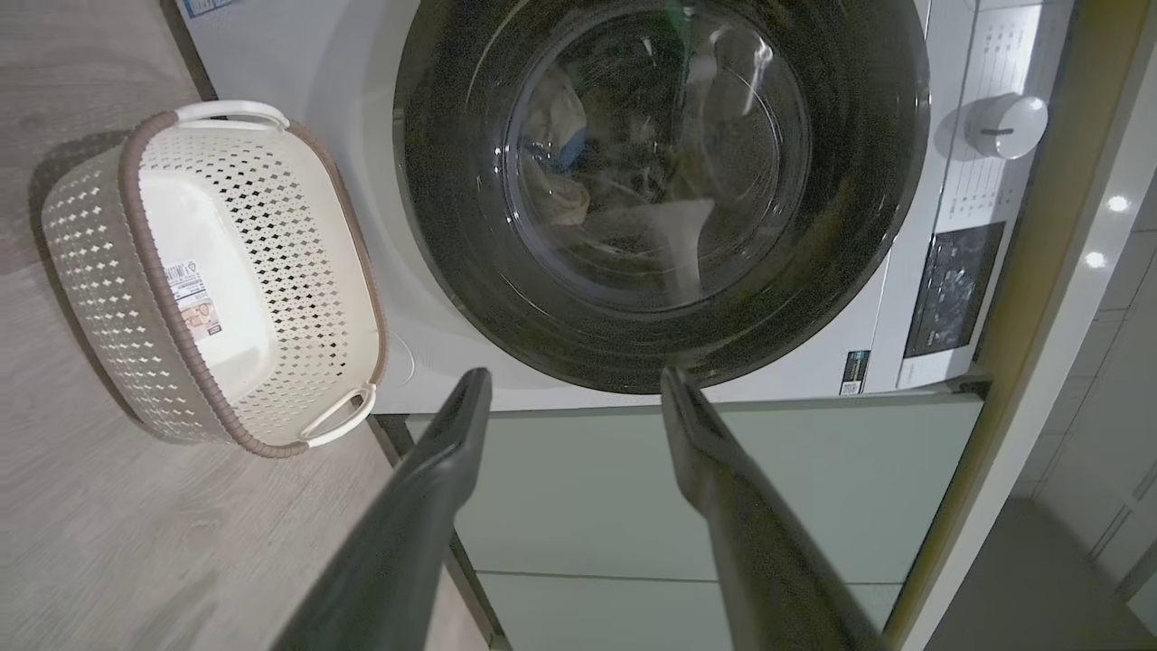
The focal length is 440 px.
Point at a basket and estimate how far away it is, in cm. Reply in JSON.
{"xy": [202, 233], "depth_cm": 45.2}
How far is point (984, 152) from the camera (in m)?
0.379
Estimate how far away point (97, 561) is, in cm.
34.6
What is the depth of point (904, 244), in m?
0.430
